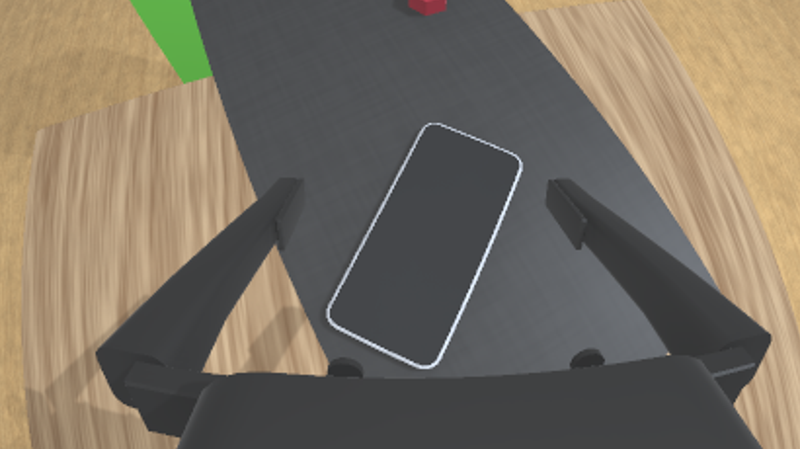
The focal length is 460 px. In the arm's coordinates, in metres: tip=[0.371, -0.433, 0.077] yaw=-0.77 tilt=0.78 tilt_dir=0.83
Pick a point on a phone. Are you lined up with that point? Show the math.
Phone: at (426, 246)
Going straight down, the gripper lands at: (420, 274)
Gap right in the image ≈ 0.004 m
Gap up in the image ≈ 0.018 m
Image right, in the arm's axes = (cos(yaw), sin(yaw)) = (cos(-0.77), sin(-0.77)) = (0.718, -0.696)
Image up, in the arm's axes = (-sin(yaw), cos(yaw)) = (0.696, 0.718)
Move = gap right * image right + gap up * image up = 0.004 * (0.718, -0.696) + 0.018 * (0.696, 0.718) = (0.015, 0.010) m
Goal = tip + move = (0.371, -0.433) + (0.015, 0.010) = (0.386, -0.423) m
Distance to move = sqrt(0.015^2 + 0.010^2) = 0.018 m
Lined up (within 0.02 m)? 0.018 < 0.02, so yes
